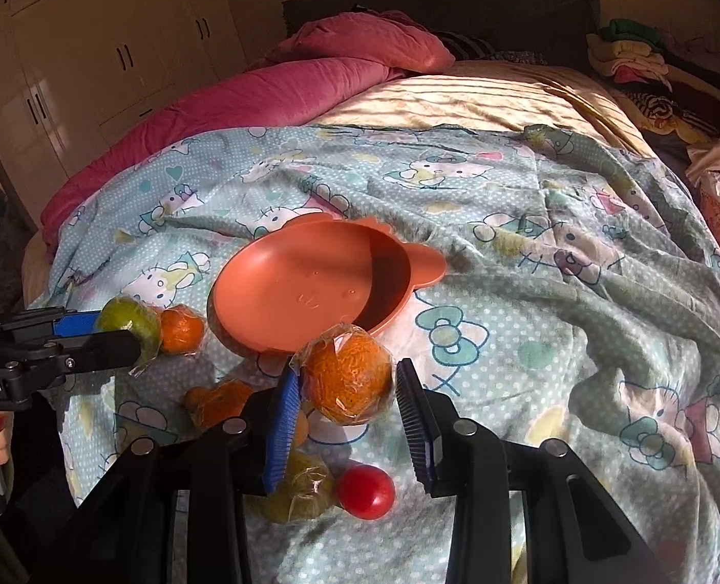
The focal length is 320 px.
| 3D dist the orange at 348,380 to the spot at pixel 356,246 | 16.4 centimetres |
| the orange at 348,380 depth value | 10.4 centimetres |
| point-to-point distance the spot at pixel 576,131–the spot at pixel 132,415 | 69.5 centimetres |
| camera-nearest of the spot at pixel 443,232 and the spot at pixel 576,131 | the spot at pixel 443,232 |
